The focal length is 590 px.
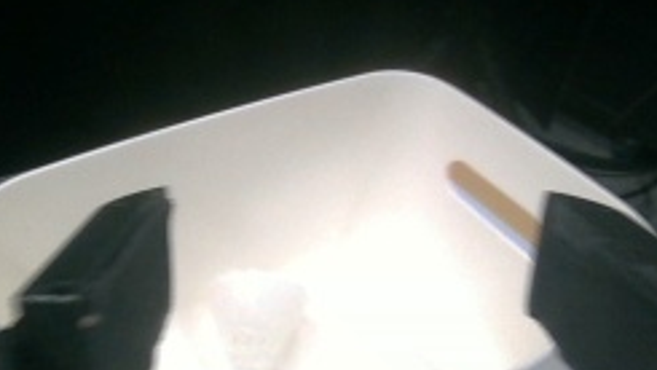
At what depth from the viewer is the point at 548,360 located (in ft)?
0.690

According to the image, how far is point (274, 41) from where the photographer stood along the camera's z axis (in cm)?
138.3

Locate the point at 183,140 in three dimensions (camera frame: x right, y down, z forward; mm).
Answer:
(-72, -22, 287)

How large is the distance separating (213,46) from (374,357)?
42.40 inches

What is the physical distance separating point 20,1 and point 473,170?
1.015 meters

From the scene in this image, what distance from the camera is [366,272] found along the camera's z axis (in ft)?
1.324

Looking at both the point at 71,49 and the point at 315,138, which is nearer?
the point at 315,138

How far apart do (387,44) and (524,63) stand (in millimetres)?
347

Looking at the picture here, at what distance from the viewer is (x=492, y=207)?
0.341 metres

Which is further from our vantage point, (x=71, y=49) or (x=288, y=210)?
(x=71, y=49)

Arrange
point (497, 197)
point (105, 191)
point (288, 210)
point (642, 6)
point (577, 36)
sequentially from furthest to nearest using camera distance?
point (577, 36) → point (642, 6) → point (288, 210) → point (497, 197) → point (105, 191)

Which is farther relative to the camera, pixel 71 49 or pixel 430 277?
pixel 71 49

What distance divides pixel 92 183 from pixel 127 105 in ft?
3.556

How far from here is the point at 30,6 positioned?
1057 mm

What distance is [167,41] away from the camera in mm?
1244

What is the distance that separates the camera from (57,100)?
119.3cm

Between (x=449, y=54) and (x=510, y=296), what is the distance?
1234 mm

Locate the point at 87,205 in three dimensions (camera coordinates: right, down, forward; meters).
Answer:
(-0.116, 0.010, 0.274)

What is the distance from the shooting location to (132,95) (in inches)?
50.26

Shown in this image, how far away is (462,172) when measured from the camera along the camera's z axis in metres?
0.353

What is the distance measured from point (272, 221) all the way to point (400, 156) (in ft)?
0.292

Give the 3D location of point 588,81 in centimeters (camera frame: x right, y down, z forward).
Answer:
(61.6, -24.5, 143.0)

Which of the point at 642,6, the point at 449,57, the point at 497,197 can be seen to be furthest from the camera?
the point at 449,57
